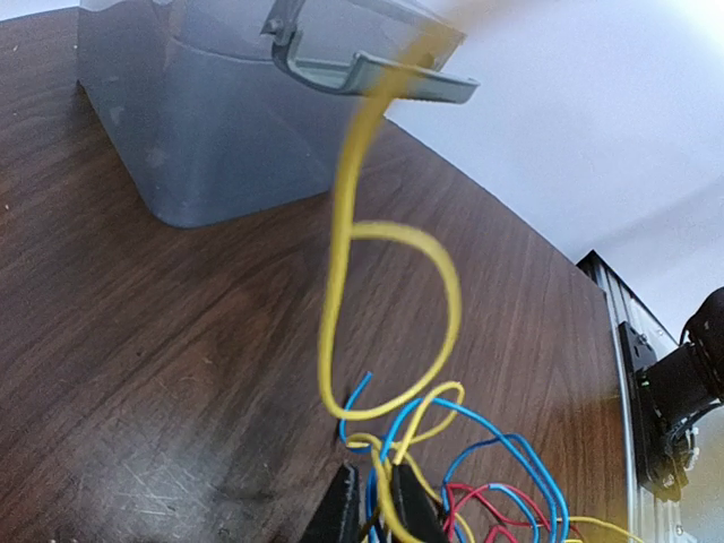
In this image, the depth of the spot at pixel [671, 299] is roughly 43 cm.
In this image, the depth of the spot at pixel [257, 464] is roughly 12 cm.
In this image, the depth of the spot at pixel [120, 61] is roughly 13 cm.
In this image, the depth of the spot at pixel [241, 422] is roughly 13 cm.
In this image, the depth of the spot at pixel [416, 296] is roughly 22 cm.
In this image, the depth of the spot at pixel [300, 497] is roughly 12 cm.
